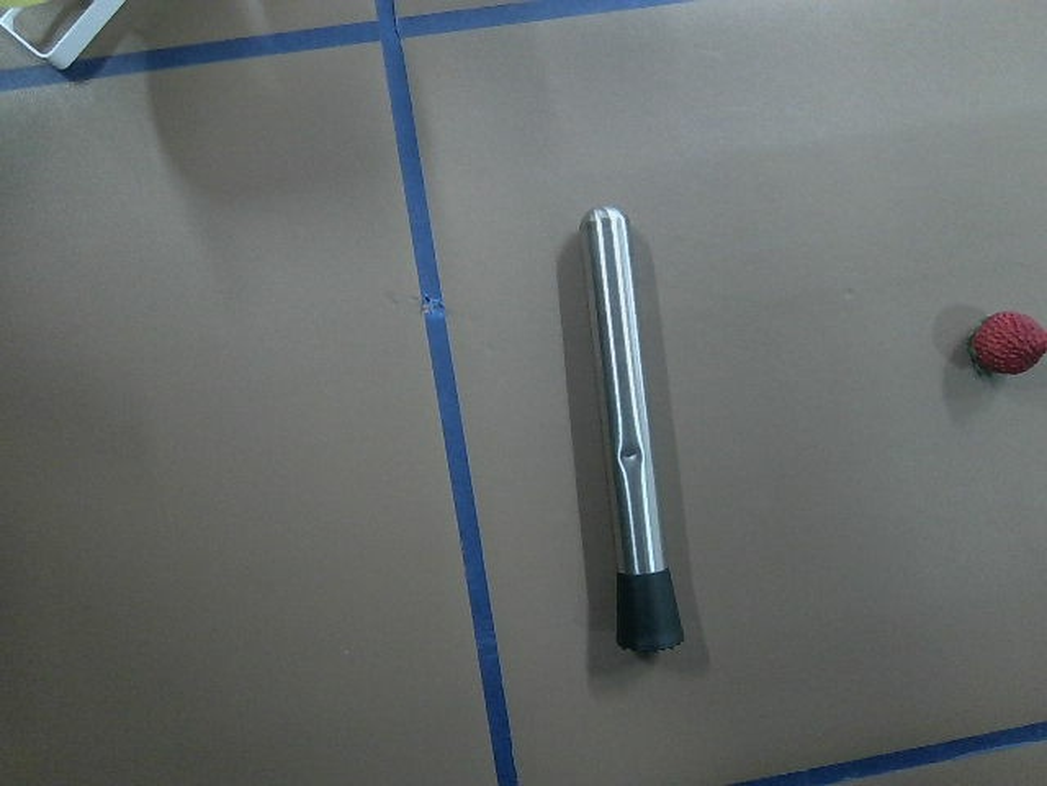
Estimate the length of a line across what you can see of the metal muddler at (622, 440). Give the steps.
Real span ≈ 20.6 cm
Edges: (592, 210), (651, 650)
Span in the image = √((651 - 592)² + (650 - 210)²) = 444 px
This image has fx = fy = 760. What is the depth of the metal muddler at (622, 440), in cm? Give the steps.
Depth = focal length × real span / span in the image = 760 × 20.6 / 444 = 35.3 cm
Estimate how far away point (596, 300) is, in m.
0.360
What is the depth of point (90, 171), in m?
0.356
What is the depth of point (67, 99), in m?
0.354
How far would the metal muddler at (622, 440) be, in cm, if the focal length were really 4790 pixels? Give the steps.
Depth = focal length × real span / span in the image = 4790 × 20.6 / 444 = 222.2 cm
